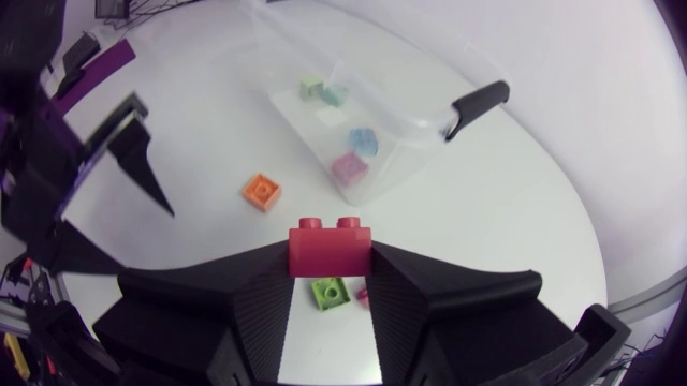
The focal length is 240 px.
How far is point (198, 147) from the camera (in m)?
0.305
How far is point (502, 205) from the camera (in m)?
0.323
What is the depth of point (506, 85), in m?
0.168
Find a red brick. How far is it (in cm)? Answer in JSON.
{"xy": [330, 248], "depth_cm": 9.3}
